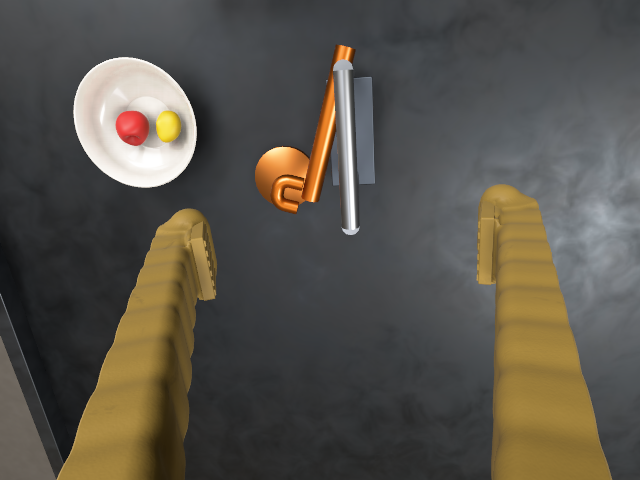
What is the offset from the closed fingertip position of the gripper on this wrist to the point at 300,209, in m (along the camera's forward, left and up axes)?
(0.417, 0.042, 0.042)

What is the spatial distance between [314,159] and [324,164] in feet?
0.04

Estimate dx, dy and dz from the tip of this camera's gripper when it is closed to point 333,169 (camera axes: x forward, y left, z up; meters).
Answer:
(0.351, -0.007, 0.092)

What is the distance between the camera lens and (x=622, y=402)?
724 millimetres

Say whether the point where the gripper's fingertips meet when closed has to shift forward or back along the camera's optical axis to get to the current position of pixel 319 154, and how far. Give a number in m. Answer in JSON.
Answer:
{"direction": "forward", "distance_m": 0.245}

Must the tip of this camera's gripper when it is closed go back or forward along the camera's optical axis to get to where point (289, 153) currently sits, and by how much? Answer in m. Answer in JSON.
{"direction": "forward", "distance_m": 0.373}

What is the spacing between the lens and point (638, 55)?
1.774 feet

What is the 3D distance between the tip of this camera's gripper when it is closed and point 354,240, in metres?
0.43

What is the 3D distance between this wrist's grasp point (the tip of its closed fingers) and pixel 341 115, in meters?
0.14

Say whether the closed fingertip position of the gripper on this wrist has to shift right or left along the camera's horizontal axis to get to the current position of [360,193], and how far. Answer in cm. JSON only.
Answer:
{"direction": "right", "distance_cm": 4.8}

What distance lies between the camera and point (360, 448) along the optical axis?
2.652ft

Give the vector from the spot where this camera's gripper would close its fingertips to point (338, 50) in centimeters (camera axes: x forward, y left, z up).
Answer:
(20.7, -0.7, 19.2)

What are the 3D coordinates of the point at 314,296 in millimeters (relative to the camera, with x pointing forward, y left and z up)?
(701, 9, -93)

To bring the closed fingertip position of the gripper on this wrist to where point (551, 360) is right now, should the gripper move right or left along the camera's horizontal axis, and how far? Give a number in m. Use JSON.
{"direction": "right", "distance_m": 0.041}

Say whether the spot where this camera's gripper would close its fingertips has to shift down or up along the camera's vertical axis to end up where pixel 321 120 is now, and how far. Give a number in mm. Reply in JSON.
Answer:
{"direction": "up", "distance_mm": 127}

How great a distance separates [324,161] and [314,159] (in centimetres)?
1.2

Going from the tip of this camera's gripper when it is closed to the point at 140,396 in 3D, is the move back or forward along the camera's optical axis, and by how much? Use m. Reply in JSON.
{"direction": "back", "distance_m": 0.135}

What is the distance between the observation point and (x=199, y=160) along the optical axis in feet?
2.09

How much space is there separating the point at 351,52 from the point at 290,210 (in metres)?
0.18

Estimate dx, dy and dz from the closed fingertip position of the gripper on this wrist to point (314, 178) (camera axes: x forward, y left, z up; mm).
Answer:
(255, 18, 66)
